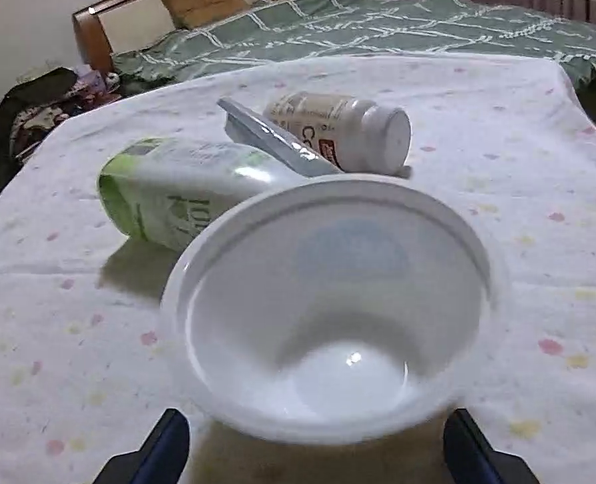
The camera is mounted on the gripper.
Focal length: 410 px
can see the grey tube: yep
